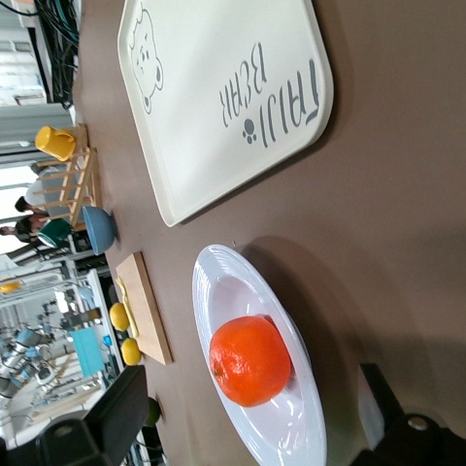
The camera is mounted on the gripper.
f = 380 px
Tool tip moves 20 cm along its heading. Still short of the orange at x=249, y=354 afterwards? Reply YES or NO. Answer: NO
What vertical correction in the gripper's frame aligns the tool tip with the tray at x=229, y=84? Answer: 16 cm up
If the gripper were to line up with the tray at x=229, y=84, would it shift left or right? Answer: left
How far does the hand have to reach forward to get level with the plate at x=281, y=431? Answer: 16 cm
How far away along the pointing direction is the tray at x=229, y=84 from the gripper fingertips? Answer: 16 cm
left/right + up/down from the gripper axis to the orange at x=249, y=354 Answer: 1 cm left, then 5 cm down
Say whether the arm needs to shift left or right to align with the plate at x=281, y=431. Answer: right
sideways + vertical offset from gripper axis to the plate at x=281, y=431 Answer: 2 cm right, then 14 cm down
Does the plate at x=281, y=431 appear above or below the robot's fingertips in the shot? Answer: below
